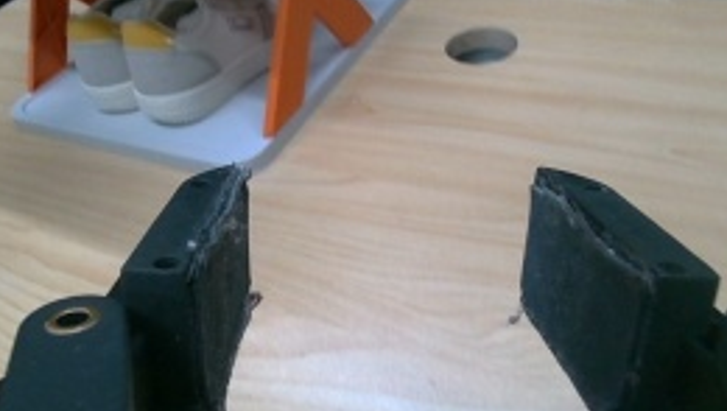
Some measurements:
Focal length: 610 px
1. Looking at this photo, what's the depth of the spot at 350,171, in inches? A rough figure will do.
About 14 inches from the camera.
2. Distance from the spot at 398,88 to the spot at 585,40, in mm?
Just about 130 millimeters.
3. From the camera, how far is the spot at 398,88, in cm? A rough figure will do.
Depth: 41 centimeters.
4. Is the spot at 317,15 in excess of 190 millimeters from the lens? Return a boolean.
True
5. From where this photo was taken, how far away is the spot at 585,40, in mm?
I'd say 410 millimeters.
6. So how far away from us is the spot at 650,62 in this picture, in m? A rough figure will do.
Somewhere near 0.38 meters.
